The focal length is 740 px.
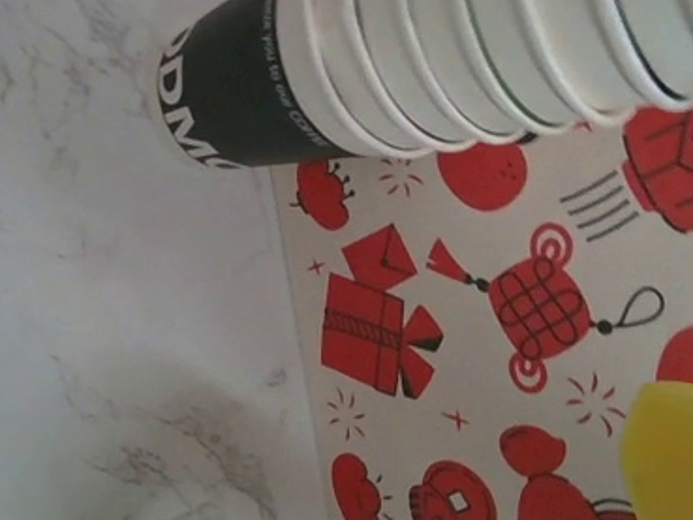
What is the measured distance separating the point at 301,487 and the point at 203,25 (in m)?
0.219

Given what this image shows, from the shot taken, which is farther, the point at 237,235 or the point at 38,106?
the point at 237,235

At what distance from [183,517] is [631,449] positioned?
0.804 feet

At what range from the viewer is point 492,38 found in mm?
192

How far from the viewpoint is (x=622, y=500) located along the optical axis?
0.918 ft

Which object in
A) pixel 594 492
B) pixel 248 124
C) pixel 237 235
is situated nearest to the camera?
pixel 248 124

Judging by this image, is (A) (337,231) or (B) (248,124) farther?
(A) (337,231)

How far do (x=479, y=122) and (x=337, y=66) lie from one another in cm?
4.6

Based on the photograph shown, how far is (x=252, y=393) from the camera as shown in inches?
13.43

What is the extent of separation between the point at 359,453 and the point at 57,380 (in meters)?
0.150

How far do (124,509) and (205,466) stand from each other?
0.136 feet

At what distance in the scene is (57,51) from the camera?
273 mm

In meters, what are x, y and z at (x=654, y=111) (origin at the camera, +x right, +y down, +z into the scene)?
(0.099, -0.049, 0.249)

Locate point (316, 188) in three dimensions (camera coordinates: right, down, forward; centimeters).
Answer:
(-1.5, -3.4, 34.5)

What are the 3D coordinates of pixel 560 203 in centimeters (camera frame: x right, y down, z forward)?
(7.6, -2.1, 27.4)

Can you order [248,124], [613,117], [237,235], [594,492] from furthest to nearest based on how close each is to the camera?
[237,235]
[594,492]
[248,124]
[613,117]

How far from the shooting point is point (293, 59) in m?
0.232

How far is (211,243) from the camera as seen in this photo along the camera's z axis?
1.075 ft

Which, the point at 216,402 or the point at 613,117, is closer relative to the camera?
the point at 613,117

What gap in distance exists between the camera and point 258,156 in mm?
286

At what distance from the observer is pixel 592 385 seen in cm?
27.9

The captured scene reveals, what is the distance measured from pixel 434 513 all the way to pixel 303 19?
8.62 inches

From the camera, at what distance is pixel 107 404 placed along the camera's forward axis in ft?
0.931
